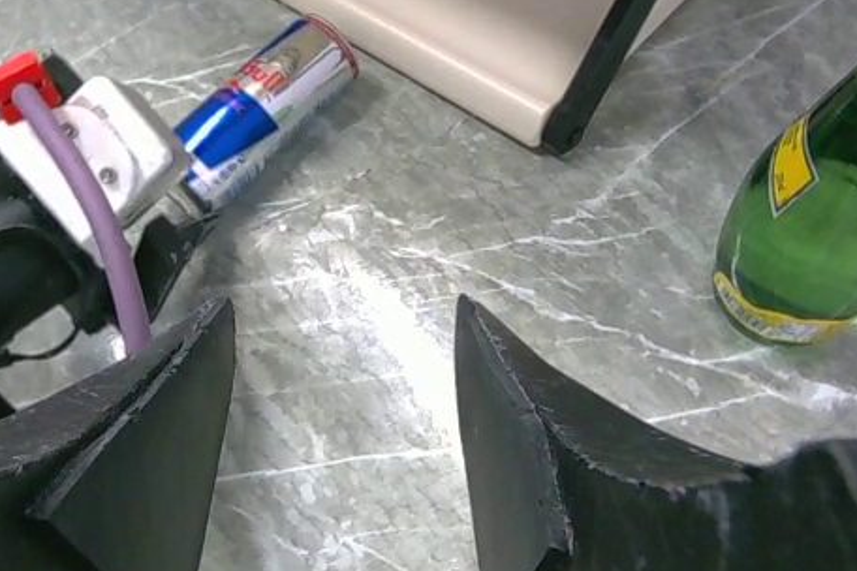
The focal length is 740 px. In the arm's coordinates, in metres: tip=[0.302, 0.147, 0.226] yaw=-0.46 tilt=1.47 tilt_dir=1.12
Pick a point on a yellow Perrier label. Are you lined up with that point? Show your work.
Yellow Perrier label: pixel (794, 171)
Going straight down, the gripper lands at: (435, 537)
Offset right in the image ≈ 0.147 m
Offset up in the image ≈ 0.098 m
Image right, in the arm's axes = (cos(yaw), sin(yaw)) = (cos(-0.46), sin(-0.46)) = (0.896, -0.444)
Image up, in the arm's axes = (-sin(yaw), cos(yaw)) = (0.444, 0.896)
Move = offset right × image right + offset up × image up = 0.147 × (0.896, -0.444) + 0.098 × (0.444, 0.896) = (0.175, 0.023) m
New position = tip + move = (0.302, 0.147) + (0.175, 0.023) = (0.477, 0.170) m
Distance to move = √(0.175² + 0.023²) = 0.177 m
Lined up (within 0.02 m)? 0.177 ≥ 0.02, so no
